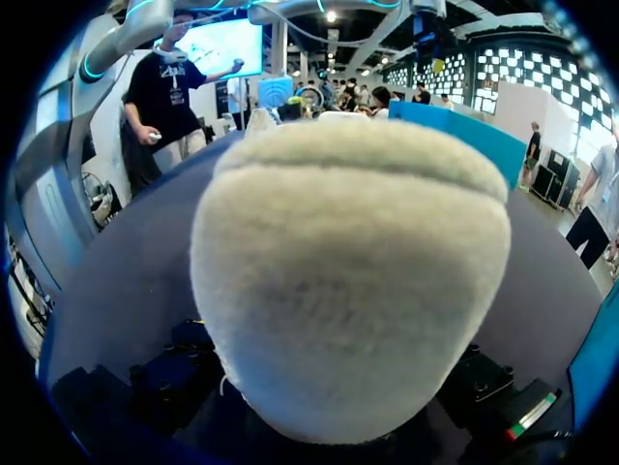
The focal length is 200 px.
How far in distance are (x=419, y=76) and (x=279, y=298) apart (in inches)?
258.11

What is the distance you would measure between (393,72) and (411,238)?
6.544m

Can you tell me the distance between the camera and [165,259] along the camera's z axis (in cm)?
16.5

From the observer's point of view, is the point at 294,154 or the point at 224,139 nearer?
the point at 294,154

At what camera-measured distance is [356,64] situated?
4187 millimetres

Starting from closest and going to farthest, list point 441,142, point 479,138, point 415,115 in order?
point 441,142 → point 479,138 → point 415,115

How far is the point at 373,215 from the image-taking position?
0.108 ft

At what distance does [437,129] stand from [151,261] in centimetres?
50.8

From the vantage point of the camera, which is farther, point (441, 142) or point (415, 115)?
point (415, 115)

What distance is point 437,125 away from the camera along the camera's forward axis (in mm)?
317

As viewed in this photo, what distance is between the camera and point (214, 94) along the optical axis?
325.8 centimetres

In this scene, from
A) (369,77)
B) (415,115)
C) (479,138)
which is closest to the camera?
(479,138)

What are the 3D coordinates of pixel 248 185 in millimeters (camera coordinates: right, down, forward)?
(-14, -10, 35)

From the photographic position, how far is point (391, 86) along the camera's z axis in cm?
423.8

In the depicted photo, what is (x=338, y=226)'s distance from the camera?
0.034 meters

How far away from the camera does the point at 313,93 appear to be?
2538mm

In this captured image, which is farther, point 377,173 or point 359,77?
point 359,77

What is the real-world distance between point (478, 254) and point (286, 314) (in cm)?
3.9

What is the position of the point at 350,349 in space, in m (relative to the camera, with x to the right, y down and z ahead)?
(0.006, 0.023, 0.038)

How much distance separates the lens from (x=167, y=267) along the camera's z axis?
15.6cm

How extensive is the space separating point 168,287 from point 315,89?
3.304 metres

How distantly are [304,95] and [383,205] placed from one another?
3284 mm

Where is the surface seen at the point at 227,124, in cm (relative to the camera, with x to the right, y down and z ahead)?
(-203.6, -243.1, 352.2)
